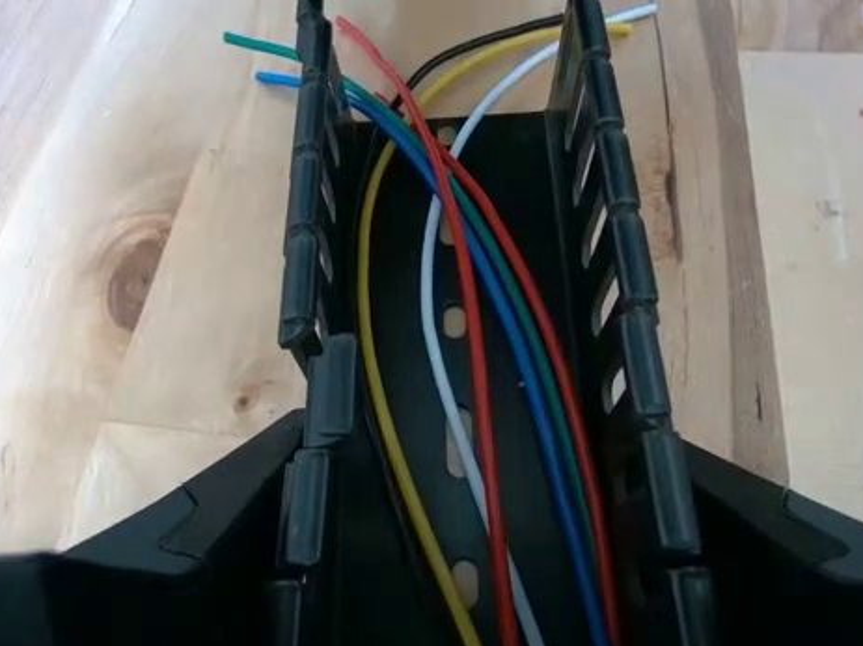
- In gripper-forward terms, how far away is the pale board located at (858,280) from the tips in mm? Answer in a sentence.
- The fingertips would draw even with the pale board after a forward move of 21 millimeters.
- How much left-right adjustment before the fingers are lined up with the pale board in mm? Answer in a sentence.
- The horizontal offset in the image from the tool tip to the pale board is 79 millimeters to the right.
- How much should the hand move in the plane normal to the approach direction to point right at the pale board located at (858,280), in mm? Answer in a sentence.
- The alignment correction needed for the pale board located at (858,280) in the end effector's frame is 79 millimeters to the right and 26 millimeters up.
